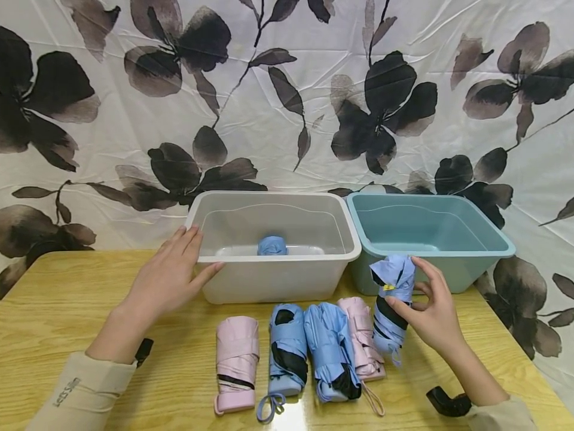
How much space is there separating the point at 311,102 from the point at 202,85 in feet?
0.636

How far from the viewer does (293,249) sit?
29.80 inches

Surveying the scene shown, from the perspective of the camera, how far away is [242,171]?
62.8cm

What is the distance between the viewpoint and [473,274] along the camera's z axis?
2.066ft

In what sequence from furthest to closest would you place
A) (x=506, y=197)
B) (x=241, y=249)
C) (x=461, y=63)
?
(x=241, y=249) → (x=506, y=197) → (x=461, y=63)

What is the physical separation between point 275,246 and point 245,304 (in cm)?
15.2

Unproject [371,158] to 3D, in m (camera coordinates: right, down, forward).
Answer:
(0.186, -0.140, 0.626)

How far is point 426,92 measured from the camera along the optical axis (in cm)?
54.4

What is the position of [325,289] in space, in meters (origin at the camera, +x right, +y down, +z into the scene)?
(0.081, 0.171, 0.599)

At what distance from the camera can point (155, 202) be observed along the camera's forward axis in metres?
0.666

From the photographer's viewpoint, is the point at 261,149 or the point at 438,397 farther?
the point at 261,149

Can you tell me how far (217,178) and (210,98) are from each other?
7.21 inches

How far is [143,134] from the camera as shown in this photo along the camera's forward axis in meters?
0.563

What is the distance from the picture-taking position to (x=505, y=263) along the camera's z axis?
22.91 inches

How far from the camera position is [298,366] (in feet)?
1.530

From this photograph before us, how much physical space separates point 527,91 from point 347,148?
0.345 meters

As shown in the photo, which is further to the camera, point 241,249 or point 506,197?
point 241,249

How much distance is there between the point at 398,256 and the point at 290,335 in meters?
0.242

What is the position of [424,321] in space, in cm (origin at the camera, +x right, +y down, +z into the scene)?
(20.2, 17.3, 41.1)

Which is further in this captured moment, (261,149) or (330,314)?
(261,149)

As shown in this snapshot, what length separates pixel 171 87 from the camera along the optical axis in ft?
1.682

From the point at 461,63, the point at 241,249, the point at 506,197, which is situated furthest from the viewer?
the point at 241,249

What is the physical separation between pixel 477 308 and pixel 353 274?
0.291 metres
